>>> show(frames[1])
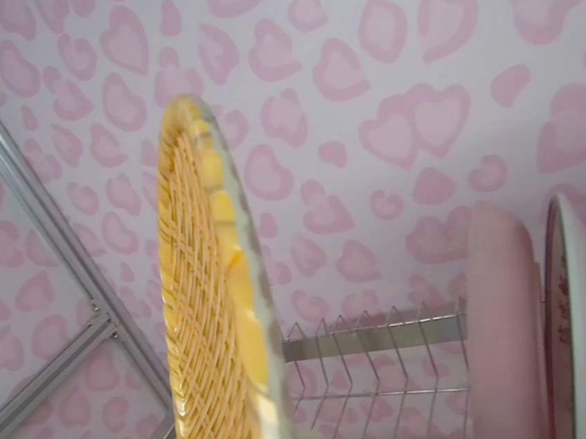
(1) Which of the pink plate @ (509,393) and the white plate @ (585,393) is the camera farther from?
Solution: pink plate
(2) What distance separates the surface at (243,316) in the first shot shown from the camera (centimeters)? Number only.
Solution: 6.9
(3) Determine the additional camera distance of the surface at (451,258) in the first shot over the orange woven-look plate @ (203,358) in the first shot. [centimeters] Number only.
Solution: 39.8
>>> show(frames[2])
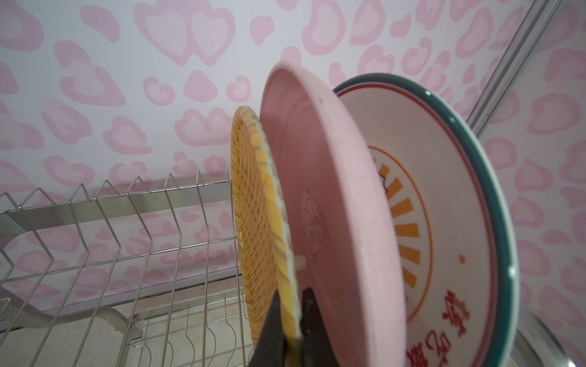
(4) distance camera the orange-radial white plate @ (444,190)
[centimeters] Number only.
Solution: 8.8
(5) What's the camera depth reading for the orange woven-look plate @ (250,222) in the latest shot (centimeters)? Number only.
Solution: 17.6
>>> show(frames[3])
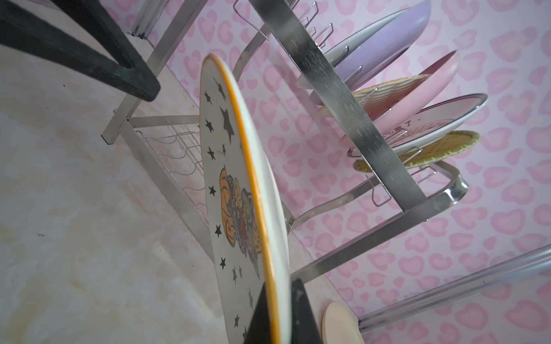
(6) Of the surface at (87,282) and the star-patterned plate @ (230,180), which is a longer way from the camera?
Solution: surface at (87,282)
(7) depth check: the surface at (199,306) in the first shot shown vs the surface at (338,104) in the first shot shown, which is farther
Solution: surface at (338,104) in the first shot shown
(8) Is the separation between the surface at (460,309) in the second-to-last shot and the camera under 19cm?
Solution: Yes.
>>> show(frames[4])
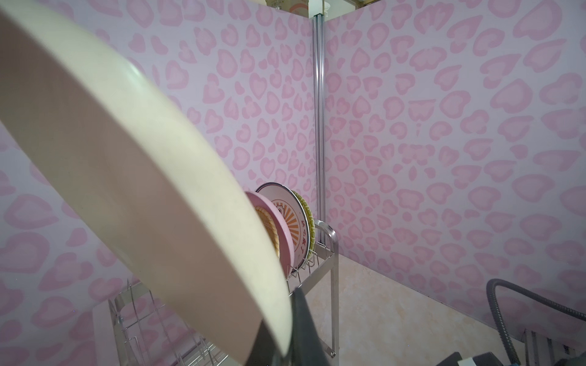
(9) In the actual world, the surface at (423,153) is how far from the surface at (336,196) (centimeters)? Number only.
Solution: 40.1
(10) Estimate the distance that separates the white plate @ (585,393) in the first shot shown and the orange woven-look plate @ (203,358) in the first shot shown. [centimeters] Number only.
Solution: 15.4
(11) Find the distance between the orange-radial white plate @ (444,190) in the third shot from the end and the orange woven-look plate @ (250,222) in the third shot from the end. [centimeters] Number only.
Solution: 13.6
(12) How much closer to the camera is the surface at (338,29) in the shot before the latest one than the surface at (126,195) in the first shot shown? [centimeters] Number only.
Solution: 16.3
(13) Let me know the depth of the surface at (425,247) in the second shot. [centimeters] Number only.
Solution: 10.2
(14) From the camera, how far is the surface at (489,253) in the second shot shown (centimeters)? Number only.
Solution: 7.1
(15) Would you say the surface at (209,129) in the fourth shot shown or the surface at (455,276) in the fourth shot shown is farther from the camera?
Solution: surface at (455,276) in the fourth shot shown
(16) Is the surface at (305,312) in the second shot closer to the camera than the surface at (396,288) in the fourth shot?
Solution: Yes.
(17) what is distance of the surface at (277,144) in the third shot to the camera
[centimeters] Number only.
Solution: 67.2
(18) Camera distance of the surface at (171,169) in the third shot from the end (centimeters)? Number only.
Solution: 37.4
